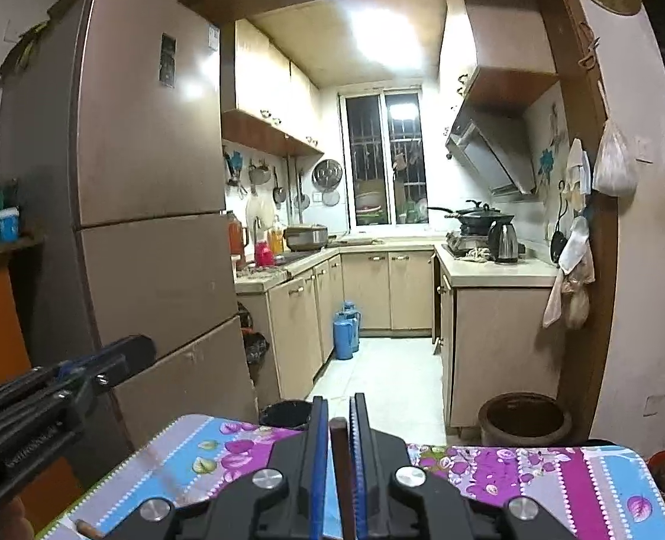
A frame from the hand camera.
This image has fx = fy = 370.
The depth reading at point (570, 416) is 4 feet.
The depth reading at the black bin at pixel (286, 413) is 5 feet.
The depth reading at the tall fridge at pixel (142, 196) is 3 feet.
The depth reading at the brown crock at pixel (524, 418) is 4 feet.
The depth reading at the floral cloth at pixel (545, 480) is 1 foot.
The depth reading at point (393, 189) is 11 feet.
